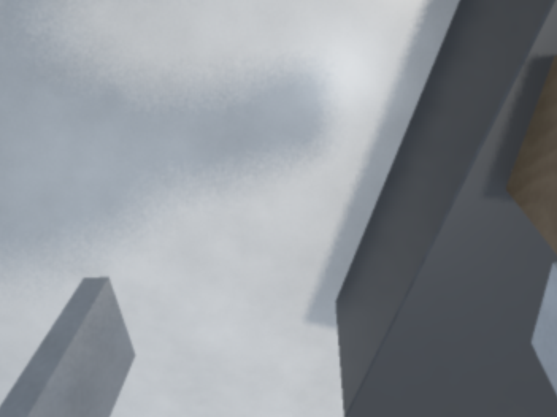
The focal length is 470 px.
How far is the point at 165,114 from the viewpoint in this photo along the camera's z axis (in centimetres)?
22.2

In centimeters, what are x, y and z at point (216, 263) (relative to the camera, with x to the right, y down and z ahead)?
(-3.3, 3.0, 26.4)

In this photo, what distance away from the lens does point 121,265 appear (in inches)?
10.54

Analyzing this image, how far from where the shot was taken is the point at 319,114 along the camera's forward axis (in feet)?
0.713

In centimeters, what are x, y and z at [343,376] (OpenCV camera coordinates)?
(3.1, 7.9, 22.3)

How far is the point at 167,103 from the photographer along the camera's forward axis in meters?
0.219

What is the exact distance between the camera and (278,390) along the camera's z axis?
31.4 cm

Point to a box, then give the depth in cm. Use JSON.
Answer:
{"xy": [454, 160], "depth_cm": 15.6}

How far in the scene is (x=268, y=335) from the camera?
0.949 ft

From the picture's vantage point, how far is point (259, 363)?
0.302m

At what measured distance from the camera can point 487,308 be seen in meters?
0.172
